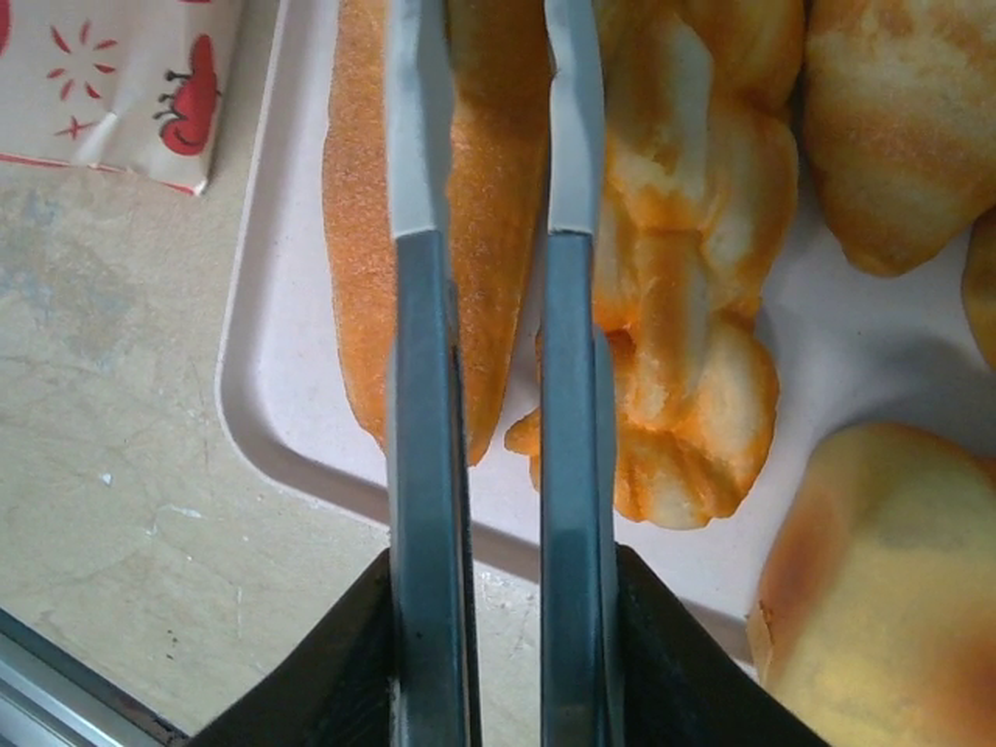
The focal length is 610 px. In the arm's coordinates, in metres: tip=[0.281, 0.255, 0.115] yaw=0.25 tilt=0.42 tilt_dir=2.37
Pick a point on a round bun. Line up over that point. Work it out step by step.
Round bun: at (890, 599)
Spot straight below the gripper: (507, 577)
Offset right in the picture ≈ 0.074 m
Offset up in the picture ≈ -0.024 m
Picture right, in the arm's axes = (cos(yaw), sin(yaw)) = (cos(0.25), sin(0.25)) = (0.969, 0.247)
Picture up, in the arm's axes = (-sin(yaw), cos(yaw)) = (-0.247, 0.969)
Move = offset right · picture right + offset up · picture up = 0.074 · (0.969, 0.247) + (-0.024) · (-0.247, 0.969) = (0.078, -0.005) m
Target = tip + move = (0.281, 0.255) + (0.078, -0.005) = (0.359, 0.250) m
Length of the move = √(0.078² + (-0.005)²) = 0.078 m
Lined up before the move (within 0.02 m)? 0.078 ≥ 0.02, so no
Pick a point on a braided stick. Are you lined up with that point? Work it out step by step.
Braided stick: at (693, 312)
Spot straight below the gripper: (507, 577)
Offset right in the picture ≈ 0.032 m
Offset up in the picture ≈ 0.039 m
Picture right, in the arm's axes = (cos(yaw), sin(yaw)) = (cos(0.25), sin(0.25)) = (0.969, 0.247)
Picture up, in the arm's axes = (-sin(yaw), cos(yaw)) = (-0.247, 0.969)
Move = offset right · picture right + offset up · picture up = 0.032 · (0.969, 0.247) + 0.039 · (-0.247, 0.969) = (0.021, 0.046) m
Target = tip + move = (0.281, 0.255) + (0.021, 0.046) = (0.302, 0.301) m
Length of the move = √(0.021² + 0.046²) = 0.051 m
Lined up (within 0.02 m)? 0.051 ≥ 0.02, so no
